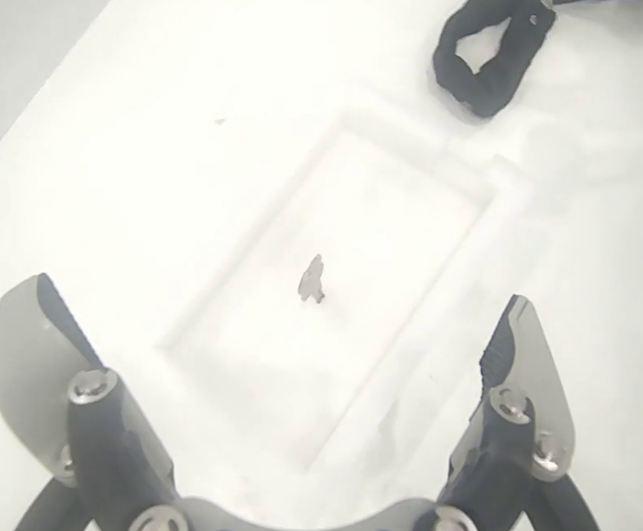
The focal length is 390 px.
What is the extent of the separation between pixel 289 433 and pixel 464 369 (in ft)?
0.42

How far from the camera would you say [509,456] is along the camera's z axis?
76mm

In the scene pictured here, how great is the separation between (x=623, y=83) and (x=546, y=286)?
0.19 m

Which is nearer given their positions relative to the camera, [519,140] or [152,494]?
[152,494]

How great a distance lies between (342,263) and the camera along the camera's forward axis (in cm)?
29.5

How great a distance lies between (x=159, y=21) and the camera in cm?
37.8

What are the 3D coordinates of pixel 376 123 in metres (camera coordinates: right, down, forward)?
(0.045, -0.116, 0.327)

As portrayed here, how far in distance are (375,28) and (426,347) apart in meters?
0.28

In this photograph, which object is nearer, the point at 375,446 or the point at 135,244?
the point at 375,446

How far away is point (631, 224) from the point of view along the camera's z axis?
0.939 ft

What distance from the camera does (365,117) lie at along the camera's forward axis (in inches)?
12.99

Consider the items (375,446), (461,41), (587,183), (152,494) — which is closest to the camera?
(152,494)

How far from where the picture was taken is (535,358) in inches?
3.95

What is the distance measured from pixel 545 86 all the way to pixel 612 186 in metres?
0.10

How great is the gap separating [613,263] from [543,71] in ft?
0.55

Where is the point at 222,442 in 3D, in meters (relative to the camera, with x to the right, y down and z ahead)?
(-0.070, 0.125, 0.269)

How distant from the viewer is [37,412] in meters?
0.08

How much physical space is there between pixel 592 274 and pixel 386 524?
287mm

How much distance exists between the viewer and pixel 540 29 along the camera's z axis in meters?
0.32

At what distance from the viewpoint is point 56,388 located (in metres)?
0.08

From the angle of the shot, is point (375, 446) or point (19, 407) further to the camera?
point (375, 446)

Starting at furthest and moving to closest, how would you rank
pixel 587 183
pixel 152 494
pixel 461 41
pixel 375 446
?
pixel 461 41, pixel 587 183, pixel 375 446, pixel 152 494

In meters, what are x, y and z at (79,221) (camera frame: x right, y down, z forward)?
(-0.210, -0.039, 0.331)
